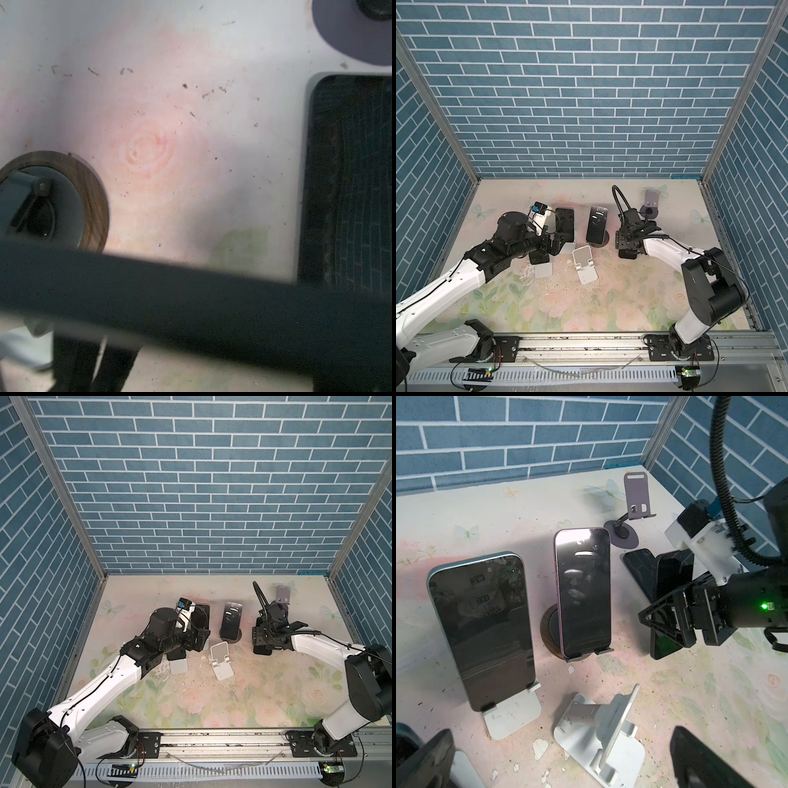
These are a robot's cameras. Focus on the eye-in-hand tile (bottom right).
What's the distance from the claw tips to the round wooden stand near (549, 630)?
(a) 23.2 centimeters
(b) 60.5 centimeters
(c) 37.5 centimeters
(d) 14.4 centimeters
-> a
